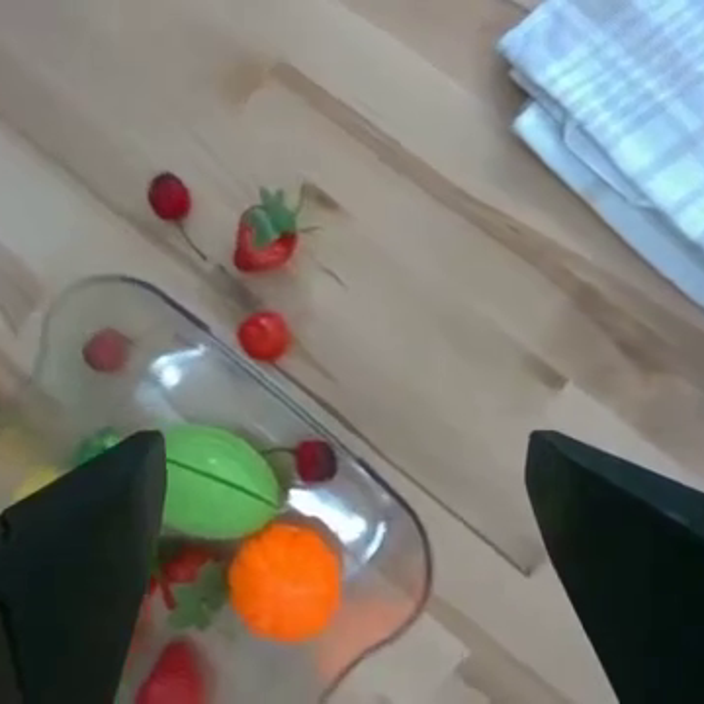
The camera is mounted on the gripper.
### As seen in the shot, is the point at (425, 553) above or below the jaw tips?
Below

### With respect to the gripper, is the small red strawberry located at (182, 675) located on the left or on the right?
Left

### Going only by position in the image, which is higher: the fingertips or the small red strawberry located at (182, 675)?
The fingertips

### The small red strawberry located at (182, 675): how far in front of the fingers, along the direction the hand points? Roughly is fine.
13 centimetres

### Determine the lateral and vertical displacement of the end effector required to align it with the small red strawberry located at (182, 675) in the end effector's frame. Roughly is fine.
7 centimetres to the left; 19 centimetres down

